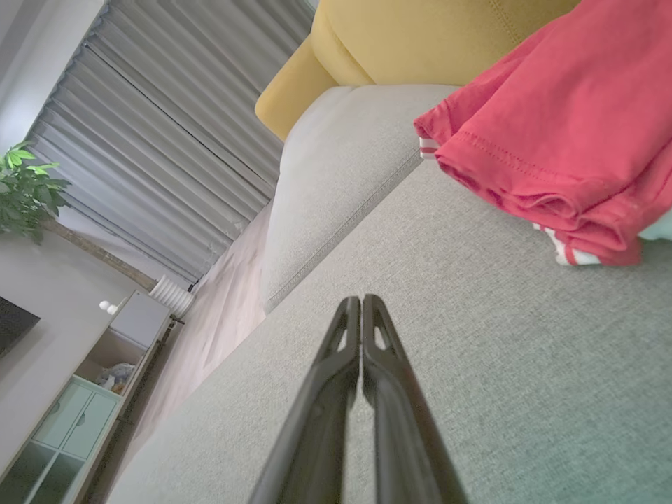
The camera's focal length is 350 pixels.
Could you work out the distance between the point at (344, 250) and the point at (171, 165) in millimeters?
3681

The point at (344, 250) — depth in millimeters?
389

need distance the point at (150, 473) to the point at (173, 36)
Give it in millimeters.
3659

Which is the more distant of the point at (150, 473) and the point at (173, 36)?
point at (173, 36)

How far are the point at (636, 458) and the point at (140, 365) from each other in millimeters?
2912

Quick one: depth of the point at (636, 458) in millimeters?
100

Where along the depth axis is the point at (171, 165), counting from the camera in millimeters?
3576

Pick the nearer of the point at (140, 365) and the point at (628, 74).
point at (628, 74)

